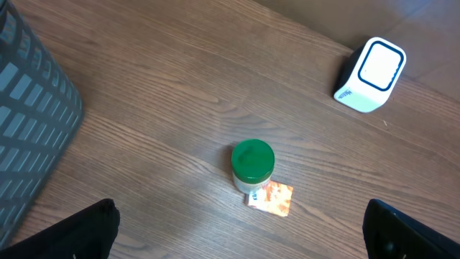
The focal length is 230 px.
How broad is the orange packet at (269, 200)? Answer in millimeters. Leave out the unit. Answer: 65
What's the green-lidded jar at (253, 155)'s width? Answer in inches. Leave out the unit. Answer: 2.4
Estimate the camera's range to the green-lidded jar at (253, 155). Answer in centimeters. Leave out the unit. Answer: 35.4
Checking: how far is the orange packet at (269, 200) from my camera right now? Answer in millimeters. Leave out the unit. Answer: 403
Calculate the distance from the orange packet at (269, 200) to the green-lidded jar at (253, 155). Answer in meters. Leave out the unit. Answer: 0.102
